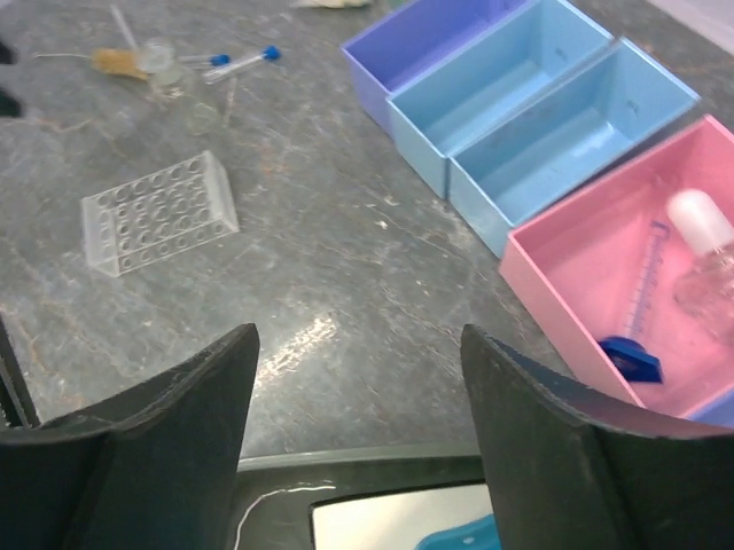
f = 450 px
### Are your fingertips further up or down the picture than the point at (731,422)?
up

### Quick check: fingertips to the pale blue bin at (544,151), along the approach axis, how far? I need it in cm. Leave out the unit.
26.1

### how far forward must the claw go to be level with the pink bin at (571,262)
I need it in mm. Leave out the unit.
160

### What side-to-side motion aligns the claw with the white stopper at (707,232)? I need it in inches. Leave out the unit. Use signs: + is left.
-9.1

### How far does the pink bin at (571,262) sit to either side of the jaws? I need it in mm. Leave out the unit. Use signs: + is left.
-170

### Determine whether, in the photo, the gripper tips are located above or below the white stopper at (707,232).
below

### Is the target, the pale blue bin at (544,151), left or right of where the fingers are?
right

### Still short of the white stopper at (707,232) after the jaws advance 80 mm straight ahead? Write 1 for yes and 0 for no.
1

